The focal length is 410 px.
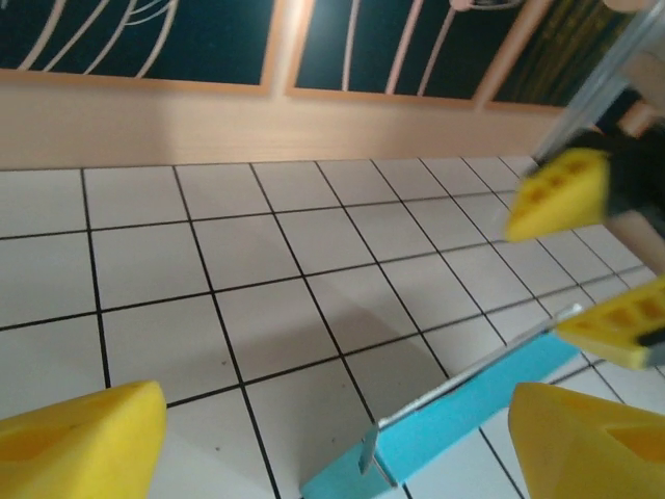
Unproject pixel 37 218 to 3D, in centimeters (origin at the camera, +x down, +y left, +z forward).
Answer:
(-3.3, 29.1, 40.4)

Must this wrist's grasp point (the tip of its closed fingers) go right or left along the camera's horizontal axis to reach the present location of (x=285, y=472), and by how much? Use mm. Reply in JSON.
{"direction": "left", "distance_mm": 36}

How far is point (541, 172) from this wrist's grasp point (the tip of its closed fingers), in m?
0.196

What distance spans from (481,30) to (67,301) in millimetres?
588

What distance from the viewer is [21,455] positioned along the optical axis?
0.230ft

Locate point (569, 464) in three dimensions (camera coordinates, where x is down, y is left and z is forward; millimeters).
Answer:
(37, -42, 71)

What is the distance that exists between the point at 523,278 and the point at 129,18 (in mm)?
551

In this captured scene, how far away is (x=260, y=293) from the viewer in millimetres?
422

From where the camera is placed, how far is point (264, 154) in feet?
1.836

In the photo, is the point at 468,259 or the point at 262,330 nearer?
the point at 262,330

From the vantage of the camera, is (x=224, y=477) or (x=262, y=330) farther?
(x=262, y=330)

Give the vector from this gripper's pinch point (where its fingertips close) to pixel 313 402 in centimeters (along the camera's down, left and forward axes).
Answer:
(9.8, 1.7, 26.6)

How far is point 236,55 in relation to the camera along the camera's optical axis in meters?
0.444

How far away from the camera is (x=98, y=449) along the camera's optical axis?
0.226 feet

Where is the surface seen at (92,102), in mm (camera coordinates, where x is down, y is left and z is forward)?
(-153, 244, 418)

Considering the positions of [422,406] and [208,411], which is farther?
[208,411]

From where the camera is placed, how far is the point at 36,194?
422 mm

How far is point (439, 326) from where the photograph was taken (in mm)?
460

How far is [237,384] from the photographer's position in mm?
351

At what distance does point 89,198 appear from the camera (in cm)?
44.0

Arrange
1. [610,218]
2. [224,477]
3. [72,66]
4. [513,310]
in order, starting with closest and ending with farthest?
[610,218] → [224,477] → [72,66] → [513,310]

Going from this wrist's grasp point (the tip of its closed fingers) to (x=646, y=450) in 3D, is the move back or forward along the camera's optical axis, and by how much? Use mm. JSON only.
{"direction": "back", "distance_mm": 22}

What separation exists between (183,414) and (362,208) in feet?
1.131

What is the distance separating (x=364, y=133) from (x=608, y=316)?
473mm

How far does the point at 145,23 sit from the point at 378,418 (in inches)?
16.77

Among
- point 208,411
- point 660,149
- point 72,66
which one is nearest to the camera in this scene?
point 660,149

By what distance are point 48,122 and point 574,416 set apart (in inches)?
19.79
